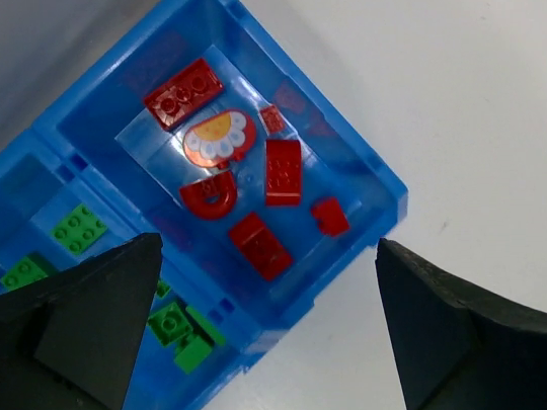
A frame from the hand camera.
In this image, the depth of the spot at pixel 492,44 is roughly 385 millimeters.
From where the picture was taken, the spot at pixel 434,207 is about 394 millimeters away.
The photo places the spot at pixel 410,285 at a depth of 108 millimeters.
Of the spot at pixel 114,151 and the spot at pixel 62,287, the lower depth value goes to the spot at pixel 62,287.
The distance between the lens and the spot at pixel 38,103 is 347 millimeters.
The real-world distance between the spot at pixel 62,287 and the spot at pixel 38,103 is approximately 317 millimeters.
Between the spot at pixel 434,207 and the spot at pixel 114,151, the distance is 303 millimeters.
